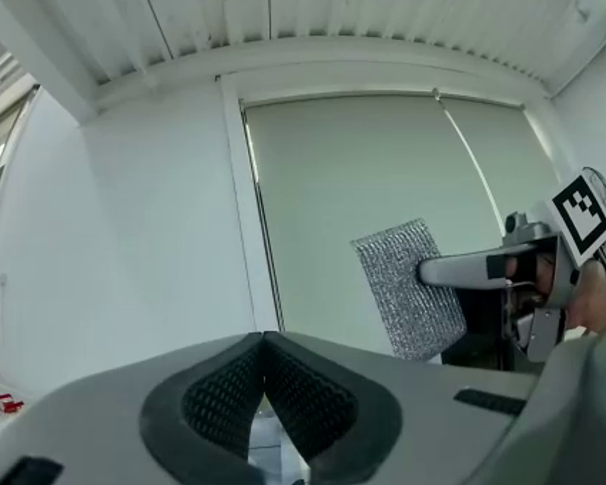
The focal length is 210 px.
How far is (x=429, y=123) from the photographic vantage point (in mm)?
1594

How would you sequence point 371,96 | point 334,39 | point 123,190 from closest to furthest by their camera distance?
point 123,190, point 334,39, point 371,96

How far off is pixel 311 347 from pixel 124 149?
5.150ft

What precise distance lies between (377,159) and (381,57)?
85.9cm

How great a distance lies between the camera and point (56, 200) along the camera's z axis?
0.84 meters

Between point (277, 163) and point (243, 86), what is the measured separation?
0.65 m

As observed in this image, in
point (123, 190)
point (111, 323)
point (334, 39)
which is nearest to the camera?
point (111, 323)

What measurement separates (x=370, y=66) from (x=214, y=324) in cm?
203.2

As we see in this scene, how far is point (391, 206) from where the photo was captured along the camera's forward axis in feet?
4.49

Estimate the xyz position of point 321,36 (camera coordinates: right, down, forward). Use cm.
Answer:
(22.1, -154.3, 125.9)

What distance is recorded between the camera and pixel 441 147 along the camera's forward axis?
155.6cm

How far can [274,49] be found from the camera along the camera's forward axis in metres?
1.18

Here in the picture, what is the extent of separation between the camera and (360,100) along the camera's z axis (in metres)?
1.53

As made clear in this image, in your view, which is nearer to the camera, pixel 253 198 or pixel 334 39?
pixel 253 198

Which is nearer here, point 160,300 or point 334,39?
point 160,300

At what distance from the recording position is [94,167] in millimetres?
933

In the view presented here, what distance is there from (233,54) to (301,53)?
0.48 m

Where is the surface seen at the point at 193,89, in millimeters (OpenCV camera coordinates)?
(-721, -1081, 1159)

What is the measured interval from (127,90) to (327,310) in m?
1.98

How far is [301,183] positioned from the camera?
51.55 inches

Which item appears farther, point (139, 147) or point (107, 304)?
point (139, 147)

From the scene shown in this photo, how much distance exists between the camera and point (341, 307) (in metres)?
1.18

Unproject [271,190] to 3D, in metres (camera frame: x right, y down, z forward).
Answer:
(-0.185, -0.317, 1.272)
